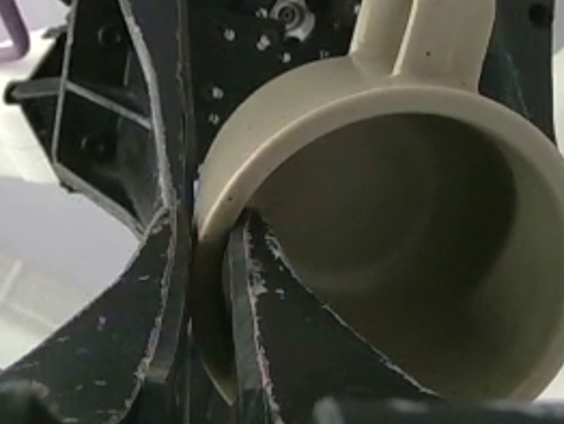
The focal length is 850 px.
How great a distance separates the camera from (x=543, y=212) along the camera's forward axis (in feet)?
0.487

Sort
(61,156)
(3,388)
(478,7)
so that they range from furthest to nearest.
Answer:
(61,156) > (478,7) > (3,388)

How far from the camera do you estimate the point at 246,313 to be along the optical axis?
0.326 feet

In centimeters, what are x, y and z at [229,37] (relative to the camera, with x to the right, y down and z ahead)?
(-1.5, -5.0, 23.6)

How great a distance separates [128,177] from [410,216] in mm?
73

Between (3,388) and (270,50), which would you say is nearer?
(3,388)

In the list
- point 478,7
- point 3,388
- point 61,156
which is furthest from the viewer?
point 61,156

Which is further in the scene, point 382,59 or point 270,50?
point 270,50

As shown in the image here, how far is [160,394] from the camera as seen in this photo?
7.3cm

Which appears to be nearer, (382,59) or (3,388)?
(3,388)

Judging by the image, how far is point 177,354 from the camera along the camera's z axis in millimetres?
87

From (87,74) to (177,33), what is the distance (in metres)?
0.045

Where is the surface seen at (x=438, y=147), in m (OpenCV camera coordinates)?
(0.031, -0.013, 0.172)

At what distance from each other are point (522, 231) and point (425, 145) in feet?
0.088

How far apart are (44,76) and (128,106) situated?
0.178m

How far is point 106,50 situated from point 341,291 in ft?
0.309

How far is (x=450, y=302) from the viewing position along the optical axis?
17.2 cm

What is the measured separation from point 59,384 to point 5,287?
464 mm

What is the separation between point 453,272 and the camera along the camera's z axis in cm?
17.4

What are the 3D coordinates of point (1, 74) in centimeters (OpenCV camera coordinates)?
(-12.7, -6.2, 37.1)

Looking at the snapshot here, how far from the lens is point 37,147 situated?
36.5cm

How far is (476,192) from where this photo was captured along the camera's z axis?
0.168 meters

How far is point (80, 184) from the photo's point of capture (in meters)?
0.220
